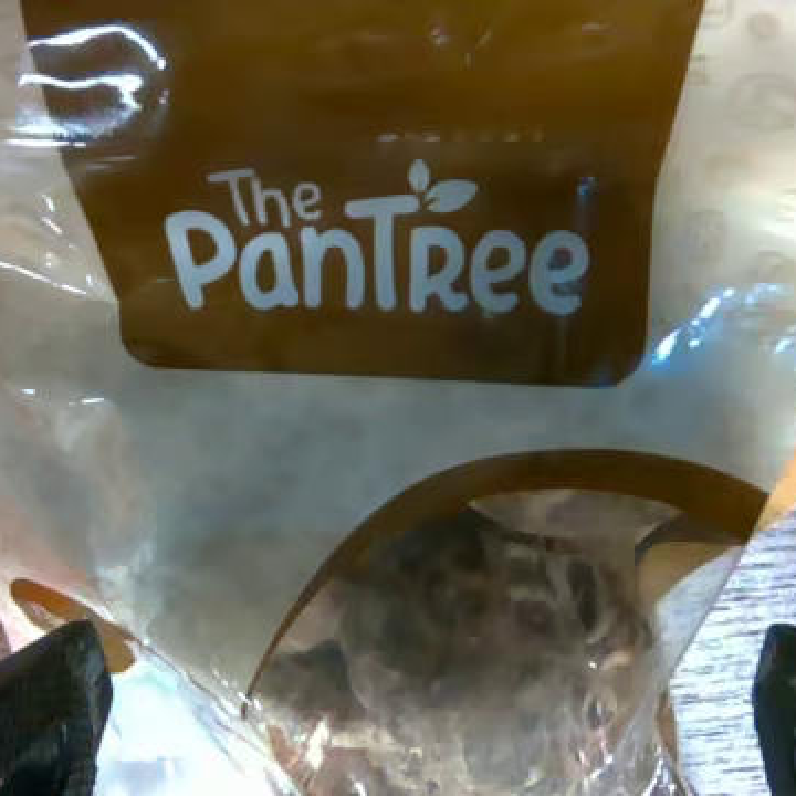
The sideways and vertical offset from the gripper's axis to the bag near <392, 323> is 5 mm to the left and 42 mm up.
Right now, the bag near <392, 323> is 45 mm from the gripper tips.
